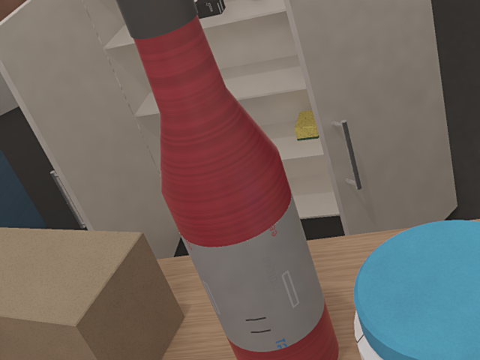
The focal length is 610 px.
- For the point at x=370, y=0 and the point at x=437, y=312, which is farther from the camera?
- the point at x=370, y=0
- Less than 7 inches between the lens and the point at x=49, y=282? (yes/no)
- no
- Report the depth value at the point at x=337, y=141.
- roughly 47.2 inches
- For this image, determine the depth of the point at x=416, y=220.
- roughly 57.7 inches
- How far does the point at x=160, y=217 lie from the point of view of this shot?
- roughly 67.7 inches
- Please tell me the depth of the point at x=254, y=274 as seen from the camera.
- roughly 11.6 inches
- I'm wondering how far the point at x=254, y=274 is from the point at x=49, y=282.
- roughly 5.5 inches
